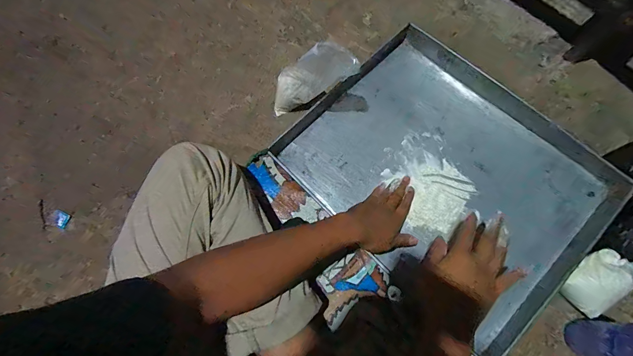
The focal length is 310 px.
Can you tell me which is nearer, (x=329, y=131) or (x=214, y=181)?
(x=214, y=181)

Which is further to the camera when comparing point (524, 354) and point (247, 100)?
point (247, 100)

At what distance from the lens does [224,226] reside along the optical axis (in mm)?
437

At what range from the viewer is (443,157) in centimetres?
62.0

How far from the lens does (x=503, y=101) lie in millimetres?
637

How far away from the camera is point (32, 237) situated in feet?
1.890

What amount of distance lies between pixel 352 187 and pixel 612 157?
1.554 feet

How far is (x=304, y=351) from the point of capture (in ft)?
1.418

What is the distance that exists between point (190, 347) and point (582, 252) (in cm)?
61.8

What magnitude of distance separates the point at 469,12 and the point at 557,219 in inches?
19.11

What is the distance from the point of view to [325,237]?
44.3 centimetres

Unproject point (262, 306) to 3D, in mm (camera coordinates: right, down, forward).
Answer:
(-74, 176, 429)

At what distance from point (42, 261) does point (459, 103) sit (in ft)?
2.812

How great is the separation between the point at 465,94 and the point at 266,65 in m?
0.433

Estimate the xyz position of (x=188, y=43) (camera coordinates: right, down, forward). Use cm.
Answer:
(-28.7, -30.2, 69.4)

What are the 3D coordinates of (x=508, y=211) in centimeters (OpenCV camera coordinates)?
(35.5, 6.3, 59.1)

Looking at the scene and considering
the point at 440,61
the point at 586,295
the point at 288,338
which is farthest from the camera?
the point at 440,61

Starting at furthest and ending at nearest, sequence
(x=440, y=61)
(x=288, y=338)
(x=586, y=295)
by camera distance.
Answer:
(x=440, y=61) > (x=586, y=295) > (x=288, y=338)

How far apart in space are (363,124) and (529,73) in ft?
1.209

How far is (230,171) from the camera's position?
48.1 centimetres

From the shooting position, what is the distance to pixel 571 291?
0.535 metres

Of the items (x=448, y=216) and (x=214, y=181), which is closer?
(x=214, y=181)

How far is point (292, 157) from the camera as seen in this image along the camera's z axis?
621 mm
